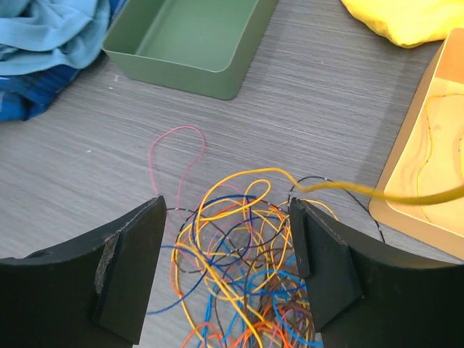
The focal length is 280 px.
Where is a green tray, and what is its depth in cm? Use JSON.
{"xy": [196, 46], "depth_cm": 41.0}
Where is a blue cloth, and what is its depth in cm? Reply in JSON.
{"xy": [27, 94], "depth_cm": 38.9}
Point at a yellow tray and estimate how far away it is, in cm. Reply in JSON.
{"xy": [424, 164], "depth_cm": 29.4}
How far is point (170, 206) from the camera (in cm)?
33.5
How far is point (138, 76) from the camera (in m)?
0.393
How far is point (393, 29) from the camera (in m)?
0.314
